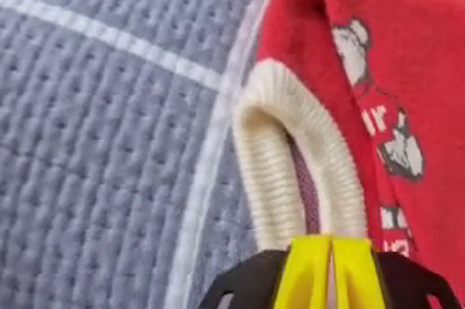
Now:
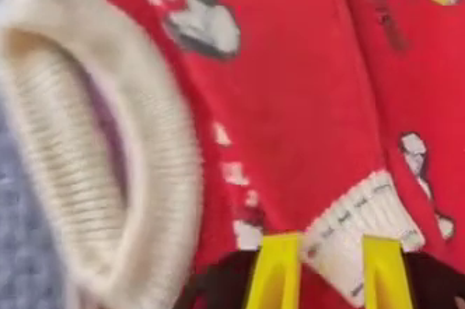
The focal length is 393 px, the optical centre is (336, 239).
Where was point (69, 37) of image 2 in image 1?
[294, 124]
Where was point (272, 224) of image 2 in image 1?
hidden
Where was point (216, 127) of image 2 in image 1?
[381, 215]
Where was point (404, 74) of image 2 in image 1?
out of view
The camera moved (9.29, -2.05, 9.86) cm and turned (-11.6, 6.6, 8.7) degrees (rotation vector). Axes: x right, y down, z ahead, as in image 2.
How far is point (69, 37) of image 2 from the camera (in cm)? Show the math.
Same point in image 1: (294, 124)
Lens distortion: too large to triangulate
Estimated depth ≈ 22.3 cm
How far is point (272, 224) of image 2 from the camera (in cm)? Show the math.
Same point in image 1: hidden, so can't triangulate
Estimated depth ≈ 33.4 cm
